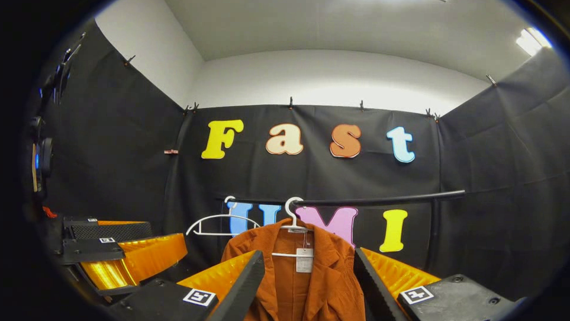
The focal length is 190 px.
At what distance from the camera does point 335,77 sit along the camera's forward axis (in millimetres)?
1832

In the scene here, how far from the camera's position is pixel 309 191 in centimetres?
106.1

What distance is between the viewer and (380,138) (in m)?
1.14

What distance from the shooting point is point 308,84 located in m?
1.82

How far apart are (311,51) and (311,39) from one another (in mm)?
196

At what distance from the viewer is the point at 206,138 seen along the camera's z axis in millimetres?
1227

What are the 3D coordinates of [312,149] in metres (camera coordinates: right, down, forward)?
(0.171, -0.077, 1.157)

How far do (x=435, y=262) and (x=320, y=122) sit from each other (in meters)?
1.32

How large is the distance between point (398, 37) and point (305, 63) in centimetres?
134.9

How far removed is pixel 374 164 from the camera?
1072 mm

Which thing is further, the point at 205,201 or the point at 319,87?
the point at 319,87

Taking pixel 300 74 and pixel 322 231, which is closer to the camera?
pixel 322 231

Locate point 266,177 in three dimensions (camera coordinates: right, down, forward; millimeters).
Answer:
(-113, 117, 1113)

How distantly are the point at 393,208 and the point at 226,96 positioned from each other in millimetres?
1890

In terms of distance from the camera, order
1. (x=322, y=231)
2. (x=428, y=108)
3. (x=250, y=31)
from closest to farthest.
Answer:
(x=322, y=231) < (x=428, y=108) < (x=250, y=31)

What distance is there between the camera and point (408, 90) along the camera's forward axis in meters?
1.70

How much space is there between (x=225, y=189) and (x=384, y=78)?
2.09 metres

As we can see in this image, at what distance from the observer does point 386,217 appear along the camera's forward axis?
933 mm

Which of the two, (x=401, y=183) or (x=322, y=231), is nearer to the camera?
(x=322, y=231)

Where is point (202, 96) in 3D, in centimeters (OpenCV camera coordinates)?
(-95.5, -81.5, 188.5)

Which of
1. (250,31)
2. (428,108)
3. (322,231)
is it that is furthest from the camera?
(250,31)

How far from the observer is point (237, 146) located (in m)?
1.20

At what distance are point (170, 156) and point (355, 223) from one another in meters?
1.28
